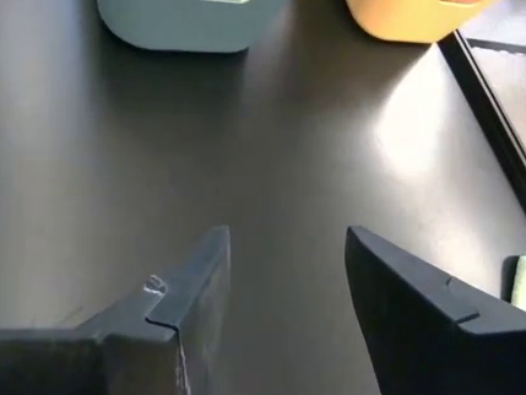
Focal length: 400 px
Sideways, where's the blue-grey basket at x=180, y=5 compared to the fingertips? I need it in centimetres. A rough figure will do. Say it as you would aloud. Seven centimetres left
Self-check: in my camera frame, up or down to aim at the blue-grey basket? Up
Moving forward 10 centimetres along where it's aimed, does the hand stay short of the blue-grey basket? Yes
